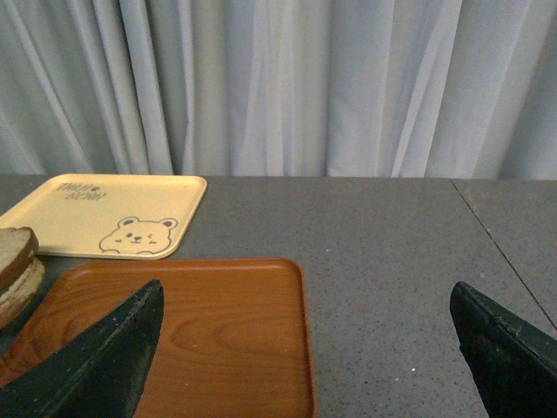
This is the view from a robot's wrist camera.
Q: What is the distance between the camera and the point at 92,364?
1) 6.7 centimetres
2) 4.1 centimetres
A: 1)
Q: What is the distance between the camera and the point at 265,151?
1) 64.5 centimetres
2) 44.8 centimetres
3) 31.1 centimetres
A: 1)
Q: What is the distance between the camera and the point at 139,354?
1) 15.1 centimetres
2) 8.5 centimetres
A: 2)
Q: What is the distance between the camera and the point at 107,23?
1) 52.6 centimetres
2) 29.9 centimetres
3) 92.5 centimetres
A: 1)
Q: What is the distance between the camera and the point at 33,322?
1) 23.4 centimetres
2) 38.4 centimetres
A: 2)
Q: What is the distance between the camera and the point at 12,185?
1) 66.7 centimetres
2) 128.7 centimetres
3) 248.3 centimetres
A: 1)
